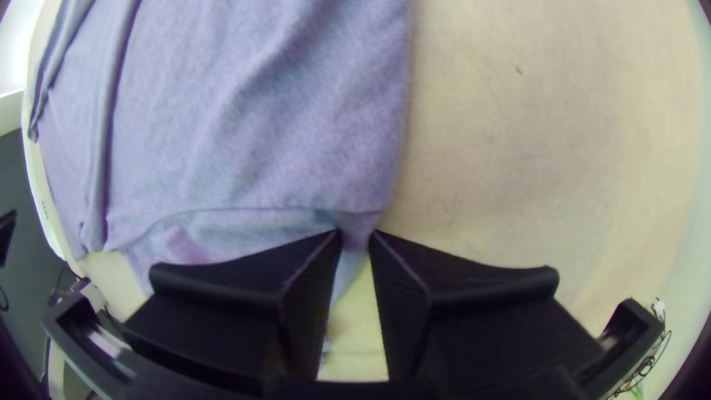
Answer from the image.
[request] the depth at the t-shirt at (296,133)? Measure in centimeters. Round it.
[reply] Maybe 10 cm.
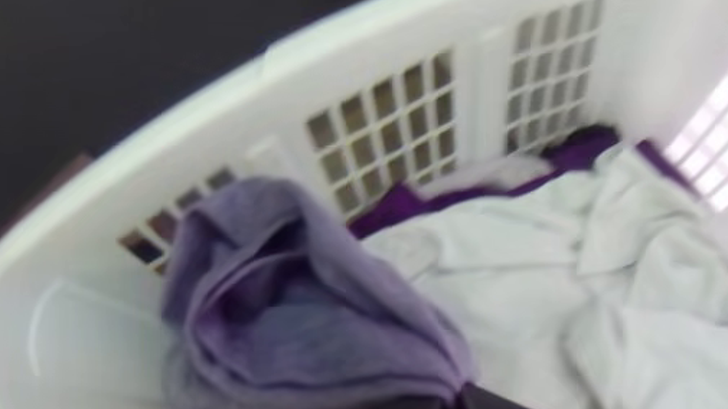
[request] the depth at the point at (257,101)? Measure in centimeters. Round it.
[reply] Maybe 24 cm.
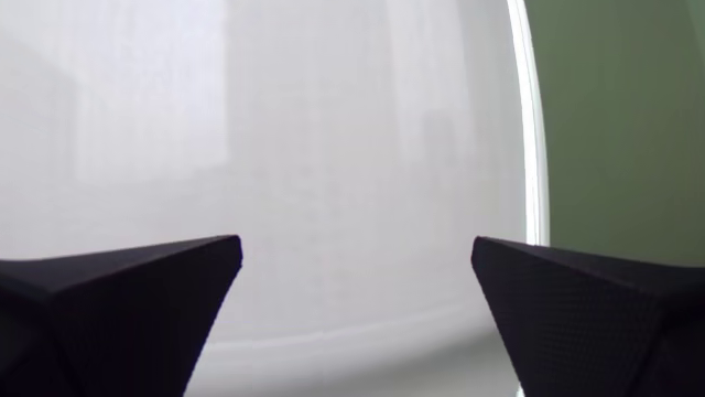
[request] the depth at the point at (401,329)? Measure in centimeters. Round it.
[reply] Maybe 62 cm.
